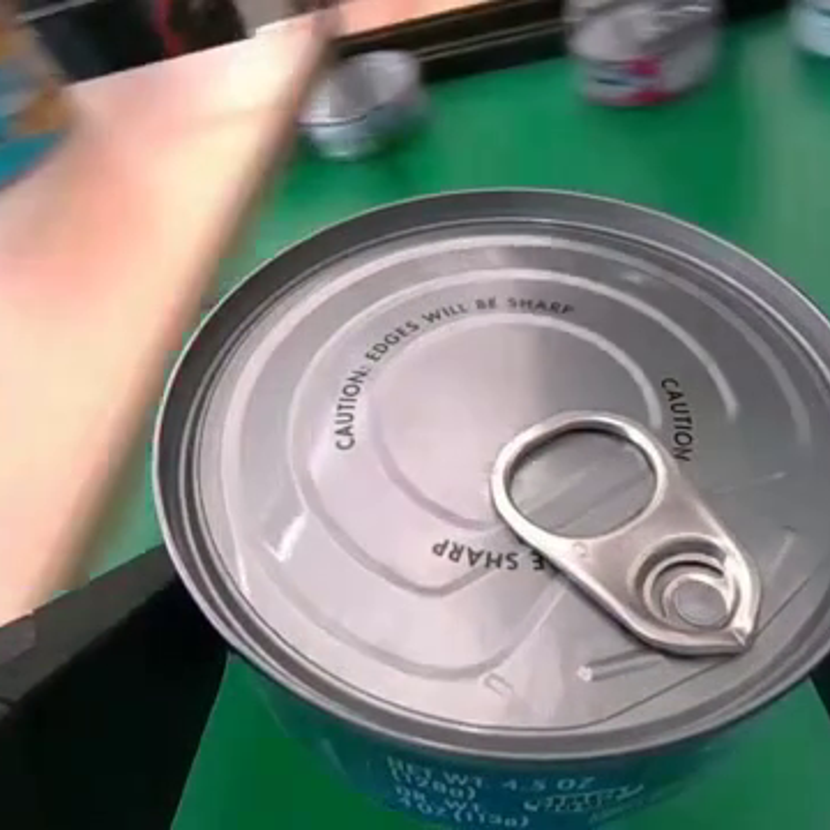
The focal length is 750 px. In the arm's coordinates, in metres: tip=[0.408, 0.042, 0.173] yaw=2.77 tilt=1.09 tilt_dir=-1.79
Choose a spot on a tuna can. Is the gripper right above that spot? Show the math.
Tuna can: pixel (522, 499)
Where the gripper would land: (515, 552)
Gap right in the image ≈ 0.007 m
Gap up in the image ≈ -0.011 m, ignoring height (the point only appears above the landing spot because of the viewpoint)
Image right, in the arm's axes = (cos(yaw), sin(yaw)) = (cos(2.77), sin(2.77)) = (-0.932, 0.363)
Image up, in the arm's axes = (-sin(yaw), cos(yaw)) = (-0.363, -0.932)
Move = gap right × image right + gap up × image up = 0.007 × (-0.932, 0.363) + (-0.011) × (-0.363, -0.932) = (-0.003, 0.013) m
New position = tip + move = (0.408, 0.042) + (-0.003, 0.013) = (0.405, 0.055) m
Length of the move = √((-0.003)² + 0.013²) = 0.013 m
Lined up (within 0.02 m)? 0.013 < 0.02, so yes
